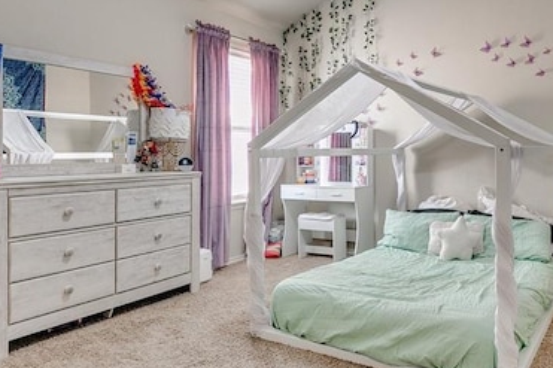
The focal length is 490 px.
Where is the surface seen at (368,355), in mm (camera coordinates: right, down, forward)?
(467, 861, 2408)

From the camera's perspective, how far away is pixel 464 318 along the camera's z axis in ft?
7.19

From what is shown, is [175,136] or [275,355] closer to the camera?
[275,355]

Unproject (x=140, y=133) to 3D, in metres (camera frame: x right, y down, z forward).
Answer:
(-1.05, -0.40, 4.11)

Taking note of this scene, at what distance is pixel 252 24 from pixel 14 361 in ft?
12.0

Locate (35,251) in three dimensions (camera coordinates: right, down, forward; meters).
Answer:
(-1.32, 0.38, 2.98)

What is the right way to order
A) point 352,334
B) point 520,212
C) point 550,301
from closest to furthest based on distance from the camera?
point 352,334 < point 550,301 < point 520,212

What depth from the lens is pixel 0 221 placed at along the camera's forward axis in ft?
9.30

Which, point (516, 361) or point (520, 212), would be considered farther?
point (520, 212)

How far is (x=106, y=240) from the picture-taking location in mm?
3344

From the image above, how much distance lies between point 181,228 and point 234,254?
126cm

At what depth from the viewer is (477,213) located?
4036 millimetres

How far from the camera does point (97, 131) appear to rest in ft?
12.5

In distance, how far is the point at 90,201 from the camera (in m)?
3.26

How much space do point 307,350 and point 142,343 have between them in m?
0.96

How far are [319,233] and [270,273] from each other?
1.08 meters

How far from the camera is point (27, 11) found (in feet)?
11.2

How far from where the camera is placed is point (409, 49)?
470cm

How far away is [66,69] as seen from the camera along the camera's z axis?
11.8 feet

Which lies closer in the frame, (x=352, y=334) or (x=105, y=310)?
(x=352, y=334)

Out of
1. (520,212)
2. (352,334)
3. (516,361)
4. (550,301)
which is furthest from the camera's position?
(520,212)

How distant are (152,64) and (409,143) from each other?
2288 millimetres

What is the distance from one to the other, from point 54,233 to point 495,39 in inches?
148
